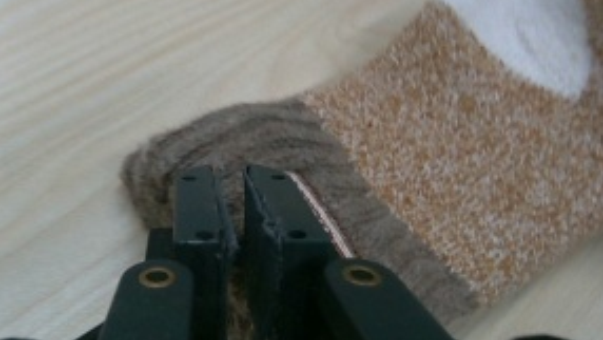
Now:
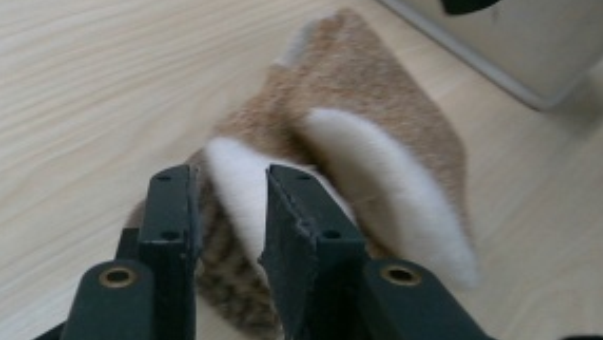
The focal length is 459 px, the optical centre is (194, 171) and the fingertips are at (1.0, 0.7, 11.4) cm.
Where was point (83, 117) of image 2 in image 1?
[130, 81]
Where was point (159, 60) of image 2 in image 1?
out of view
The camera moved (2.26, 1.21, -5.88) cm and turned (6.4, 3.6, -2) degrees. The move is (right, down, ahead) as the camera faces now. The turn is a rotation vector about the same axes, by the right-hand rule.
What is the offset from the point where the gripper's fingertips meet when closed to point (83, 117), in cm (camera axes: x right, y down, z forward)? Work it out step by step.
Same point in image 1: (130, 81)
Lens distortion: small
Corrected for the turn = (130, 81) rotated by (-6.4, -3.6, 2) degrees = (104, 130)
Shift in x = 104 - 83 = 21 px
Pixels from centre = 104 - 194 = -90 px
Depth = (focal length * move right - pixels from centre * move ahead) / shift = (459 * 2.26 - (-90) * (-5.88)) / 21 = (1037.34 - 529.2) / 21 = 508.14 / 21 = 24.2 cm
Right of the camera = (x - centre x) * depth / focal length = (83 - 194) * 24.2 / 459 = -5.9 cm
Down from the camera = (y - centre y) * depth / focal length = (117 - 171) * 24.2 / 459 = -2.8 cm
From the fingertips = (right, down, depth) - fingertips = (-5.9, -2.8, 24.2) - (1.0, 0.7, 11.4) = (-6.9, -3.5, 12.8) cm
Between the fingers? no
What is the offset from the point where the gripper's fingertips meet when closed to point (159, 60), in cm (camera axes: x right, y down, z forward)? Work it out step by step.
Same point in image 1: out of view, so can't triangulate
Depth: about 28.7 cm
Right of the camera = (x - centre x) * depth / focal length = (159 - 194) * 28.7 / 459 = -2.2 cm
Down from the camera = (y - centre y) * depth / focal length = (60 - 171) * 28.7 / 459 = -6.9 cm
From the fingertips = (right, down, depth) - fingertips = (-2.2, -6.9, 28.7) - (1.0, 0.7, 11.4) = (-3.2, -7.6, 17.3) cm
Between the fingers? no
